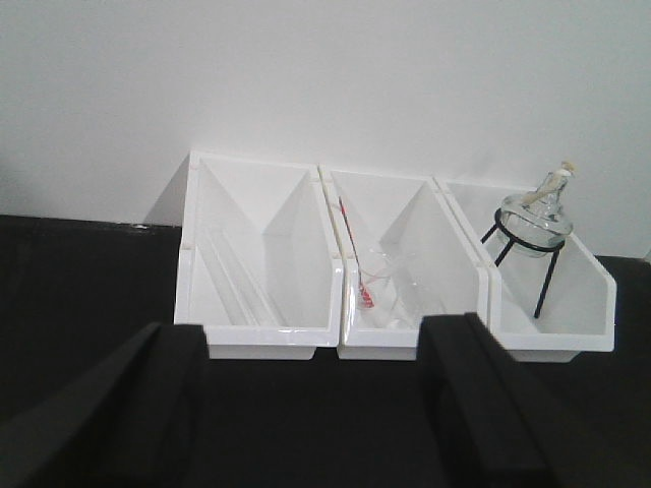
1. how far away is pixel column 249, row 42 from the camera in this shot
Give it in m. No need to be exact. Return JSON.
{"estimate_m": 0.53}
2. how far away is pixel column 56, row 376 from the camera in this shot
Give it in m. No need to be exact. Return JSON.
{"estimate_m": 0.46}
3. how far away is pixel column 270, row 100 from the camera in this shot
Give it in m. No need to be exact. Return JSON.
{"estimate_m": 0.57}
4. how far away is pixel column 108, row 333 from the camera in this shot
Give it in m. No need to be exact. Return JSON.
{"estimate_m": 0.51}
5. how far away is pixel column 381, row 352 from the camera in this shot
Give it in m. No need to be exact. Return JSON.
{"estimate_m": 0.54}
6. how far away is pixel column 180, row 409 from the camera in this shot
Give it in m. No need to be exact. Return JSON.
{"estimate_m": 0.09}
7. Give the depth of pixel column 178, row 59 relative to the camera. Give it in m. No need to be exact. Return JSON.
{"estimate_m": 0.53}
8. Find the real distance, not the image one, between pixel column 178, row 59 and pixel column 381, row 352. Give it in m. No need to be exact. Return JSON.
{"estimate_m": 0.38}
